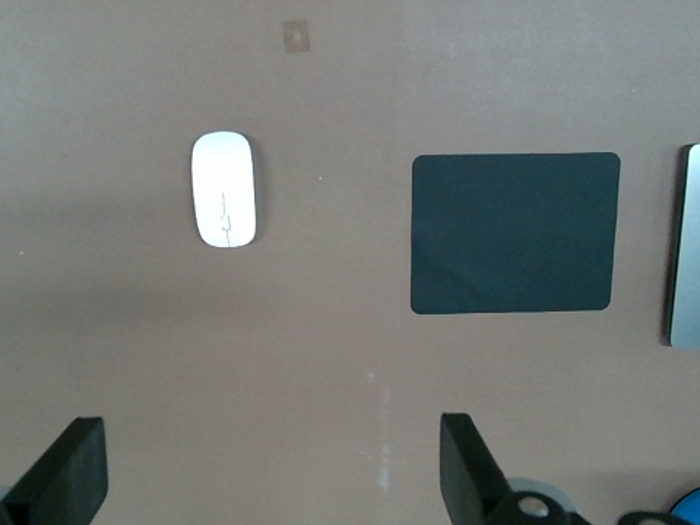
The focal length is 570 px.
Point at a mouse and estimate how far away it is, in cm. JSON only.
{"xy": [221, 164], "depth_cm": 53.9}
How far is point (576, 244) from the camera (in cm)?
57.1
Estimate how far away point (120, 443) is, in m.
0.602
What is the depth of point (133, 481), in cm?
61.0
